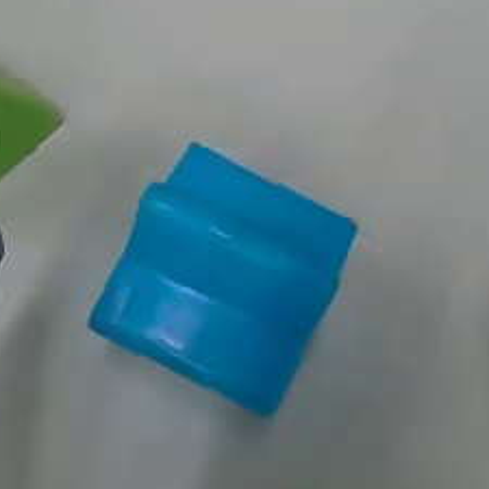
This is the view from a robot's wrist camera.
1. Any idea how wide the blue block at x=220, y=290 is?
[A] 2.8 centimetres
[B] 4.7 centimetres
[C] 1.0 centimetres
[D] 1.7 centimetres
[A] 2.8 centimetres
